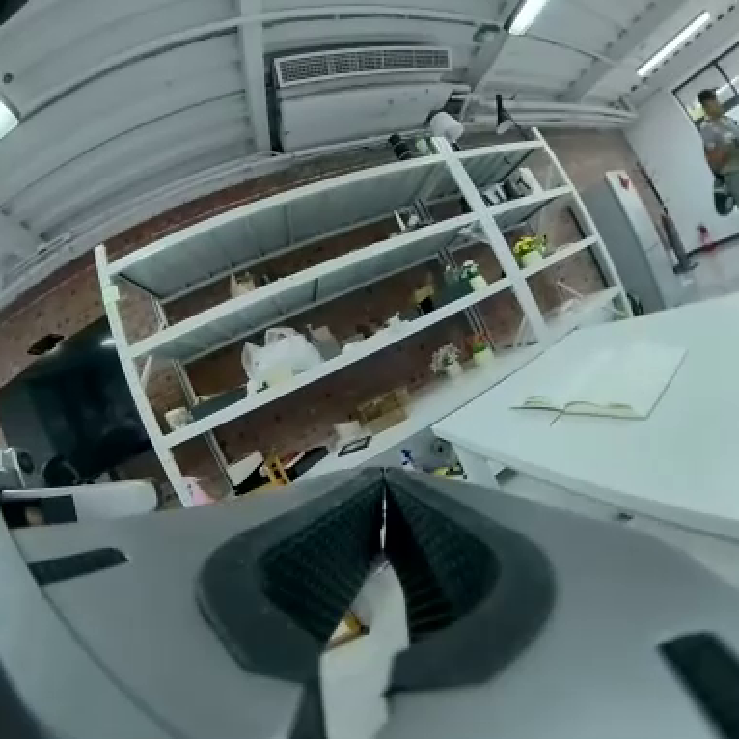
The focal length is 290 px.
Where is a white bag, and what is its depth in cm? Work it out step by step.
Pixel: (288, 352)
Opposite edges: (245, 371), (307, 340)
Apparent size = √((307 - 245)² + (371 - 340)²) = 69 px
True size ≈ 31.0 cm
Depth = focal length × true size / apparent size = 290 × 31.0 / 69 = 130.3 cm
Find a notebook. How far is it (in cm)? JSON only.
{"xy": [622, 383], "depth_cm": 41.3}
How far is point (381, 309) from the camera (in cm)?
203.9
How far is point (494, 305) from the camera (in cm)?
229.4
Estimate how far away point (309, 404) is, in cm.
182.6
